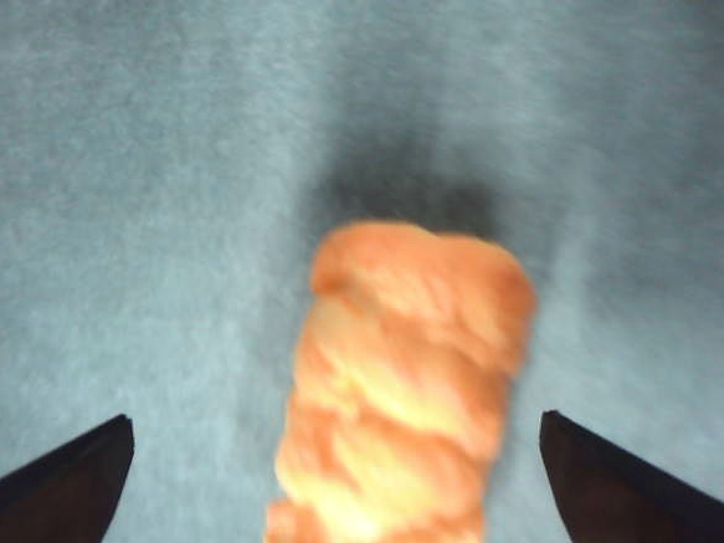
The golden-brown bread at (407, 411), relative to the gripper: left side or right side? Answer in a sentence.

Aligning the TCP with the golden-brown bread at (407, 411) requires a shift to the right.

